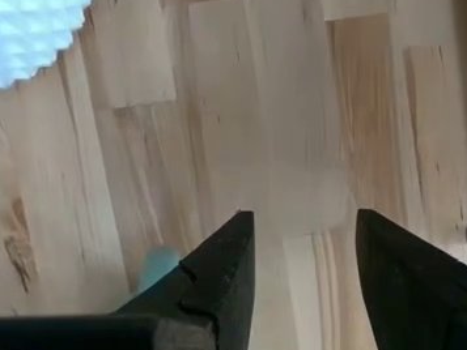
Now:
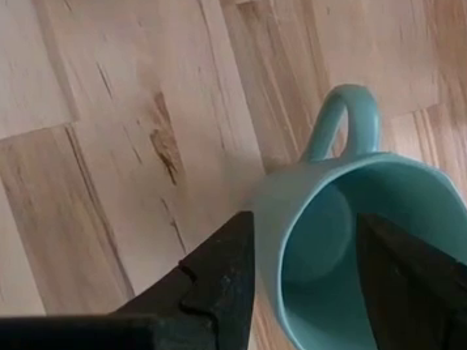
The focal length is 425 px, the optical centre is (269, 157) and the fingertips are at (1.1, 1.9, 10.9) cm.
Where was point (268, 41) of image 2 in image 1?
[144, 149]
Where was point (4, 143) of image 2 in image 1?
out of view
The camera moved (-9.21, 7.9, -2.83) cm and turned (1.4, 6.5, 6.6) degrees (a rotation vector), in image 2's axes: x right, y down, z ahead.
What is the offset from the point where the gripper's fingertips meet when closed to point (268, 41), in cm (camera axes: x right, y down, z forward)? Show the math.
Same point in image 1: (144, 149)
Lens distortion: small
Corrected for the turn = (144, 149) rotated by (-1.4, -6.5, -6.6) degrees = (90, 177)
Parallax in x = 90 - 268 = -178 px
Pixels from centre = 90 - 269 = -179 px
Depth = (focal length * move right - pixels from centre * move ahead) / parallax = (425 * (-9.21) - (-179) * (-2.83)) / (-178) = (-3914.25 - 506.57) / (-178) = -4420.82 / (-178) = 24.8 cm
Right of the camera = (x - centre x) * depth / focal length = (268 - 269) * 24.8 / 425 = -0.1 cm
Down from the camera = (y - centre y) * depth / focal length = (41 - 157) * 24.8 / 425 = -6.8 cm
Offset = (right, down, depth) - fingertips = (-0.1, -6.8, 24.8) - (1.1, 1.9, 10.9) = (-1.2, -8.7, 13.9) cm
Would closing now pinch that exact spot? no
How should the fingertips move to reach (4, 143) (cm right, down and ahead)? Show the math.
Same point in image 1: out of view, so can't triangulate
Depth by eye ≈ 21.0 cm
Right of the camera ≈ -13.3 cm
Down from the camera ≈ -0.7 cm
Offset = (right, down, depth) - fingertips = (-13.3, -0.7, 21.0) - (1.1, 1.9, 10.9) = (-14.4, -2.6, 10.1) cm
Would closing now pinch that exact spot? no
